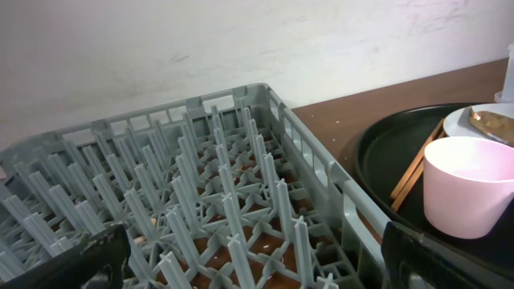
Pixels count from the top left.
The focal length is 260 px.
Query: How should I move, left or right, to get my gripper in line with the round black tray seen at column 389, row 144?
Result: From what I can see, right.
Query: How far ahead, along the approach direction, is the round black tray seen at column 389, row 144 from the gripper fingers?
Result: Approximately 32.3cm.
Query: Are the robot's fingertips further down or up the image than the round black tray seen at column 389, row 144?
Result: In the image, the robot's fingertips appear further down.
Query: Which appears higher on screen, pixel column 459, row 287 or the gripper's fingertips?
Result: In the picture, the gripper's fingertips appear higher than pixel column 459, row 287.
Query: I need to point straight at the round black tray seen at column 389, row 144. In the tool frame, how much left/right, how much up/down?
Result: Move the gripper 22.2cm to the right and 11.9cm down.
